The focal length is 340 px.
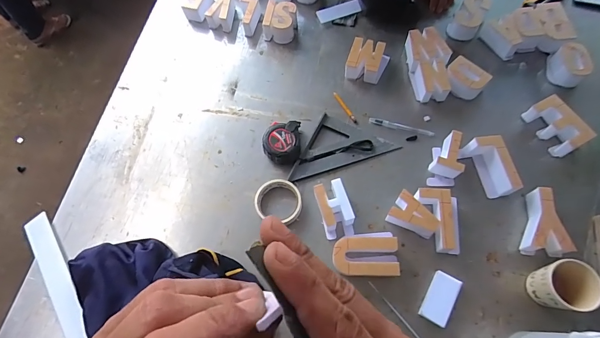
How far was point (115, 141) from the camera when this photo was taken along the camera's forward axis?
776mm

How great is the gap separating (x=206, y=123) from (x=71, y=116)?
1451 mm

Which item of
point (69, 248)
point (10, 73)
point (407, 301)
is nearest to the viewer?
point (407, 301)

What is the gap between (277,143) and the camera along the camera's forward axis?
27.55 inches

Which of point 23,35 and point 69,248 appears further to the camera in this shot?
point 23,35

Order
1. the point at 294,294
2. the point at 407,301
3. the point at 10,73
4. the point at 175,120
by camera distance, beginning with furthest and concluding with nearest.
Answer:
the point at 10,73, the point at 175,120, the point at 407,301, the point at 294,294

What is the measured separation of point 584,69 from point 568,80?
0.033 metres

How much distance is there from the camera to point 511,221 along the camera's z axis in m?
0.668

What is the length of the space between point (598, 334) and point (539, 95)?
557 millimetres

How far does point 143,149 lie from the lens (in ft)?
2.511

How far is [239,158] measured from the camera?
736 mm

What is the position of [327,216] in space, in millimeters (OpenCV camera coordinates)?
(50, 87, 629)

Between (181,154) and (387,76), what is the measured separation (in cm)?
51.4

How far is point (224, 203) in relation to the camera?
69.2 cm

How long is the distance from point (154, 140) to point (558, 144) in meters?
0.869

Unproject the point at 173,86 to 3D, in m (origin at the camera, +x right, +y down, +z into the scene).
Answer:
(-0.307, -0.199, 0.825)

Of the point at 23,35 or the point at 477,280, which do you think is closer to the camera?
the point at 477,280

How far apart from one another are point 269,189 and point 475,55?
62.0 centimetres

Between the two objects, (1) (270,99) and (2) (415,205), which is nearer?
(2) (415,205)

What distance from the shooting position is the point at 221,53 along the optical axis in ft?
2.848

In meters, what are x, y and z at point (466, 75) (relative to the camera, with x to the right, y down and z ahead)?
(0.360, -0.202, 0.735)

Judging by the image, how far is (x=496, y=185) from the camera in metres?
0.661

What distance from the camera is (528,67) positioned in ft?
2.734
